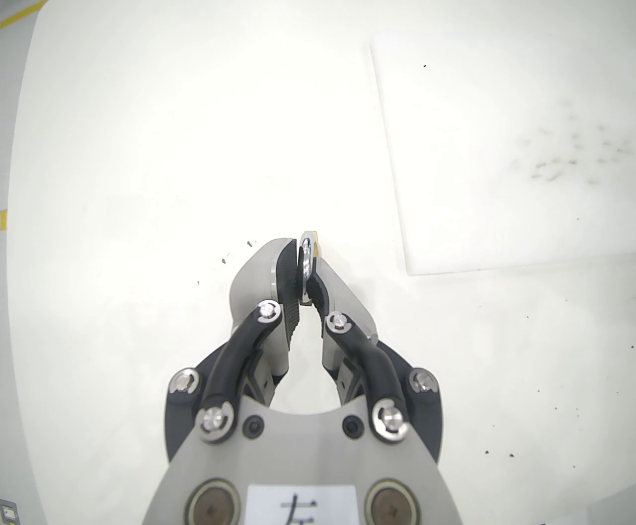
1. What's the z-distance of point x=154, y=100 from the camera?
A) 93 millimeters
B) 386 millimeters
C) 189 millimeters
C)
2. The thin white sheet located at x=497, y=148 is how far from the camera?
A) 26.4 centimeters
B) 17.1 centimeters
B)
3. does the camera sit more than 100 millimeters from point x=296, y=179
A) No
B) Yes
B)
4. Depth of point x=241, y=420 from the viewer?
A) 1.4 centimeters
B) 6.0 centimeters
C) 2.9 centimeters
B)
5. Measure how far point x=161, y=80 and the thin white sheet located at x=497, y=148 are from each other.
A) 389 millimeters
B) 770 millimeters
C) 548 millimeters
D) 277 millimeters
D)
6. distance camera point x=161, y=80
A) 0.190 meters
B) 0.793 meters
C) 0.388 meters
A)
